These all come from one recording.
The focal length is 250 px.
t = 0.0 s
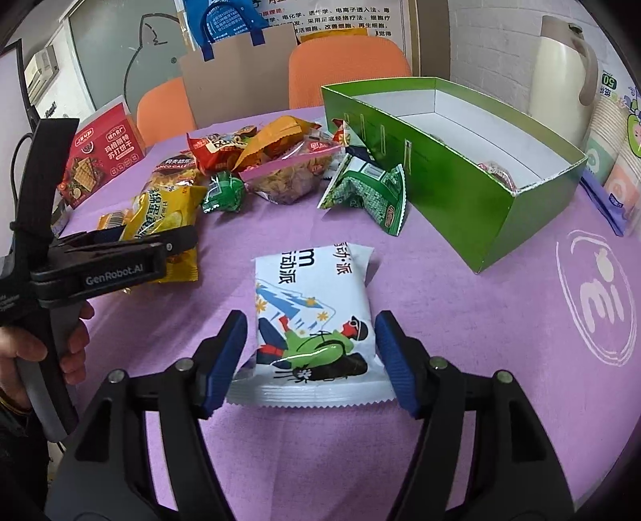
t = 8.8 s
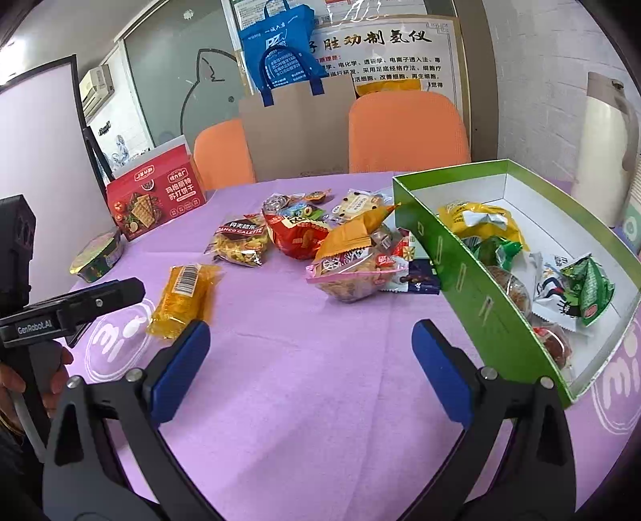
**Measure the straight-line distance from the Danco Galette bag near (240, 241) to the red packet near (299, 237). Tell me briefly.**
Roughly 9.0 centimeters in a straight line.

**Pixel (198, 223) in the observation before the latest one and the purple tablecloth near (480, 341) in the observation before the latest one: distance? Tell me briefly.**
Roughly 25.1 centimeters.

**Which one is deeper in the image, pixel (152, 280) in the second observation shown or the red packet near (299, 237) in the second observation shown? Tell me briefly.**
The farther one is pixel (152, 280) in the second observation shown.

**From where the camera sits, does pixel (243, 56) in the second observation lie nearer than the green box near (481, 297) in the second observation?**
No.

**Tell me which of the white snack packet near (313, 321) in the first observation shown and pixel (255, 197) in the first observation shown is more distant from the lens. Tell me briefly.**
I'd go with pixel (255, 197) in the first observation shown.

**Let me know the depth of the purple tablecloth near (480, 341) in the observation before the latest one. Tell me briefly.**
Around 11.2 centimeters.

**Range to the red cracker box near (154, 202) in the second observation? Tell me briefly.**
Maybe 47.4 centimeters.

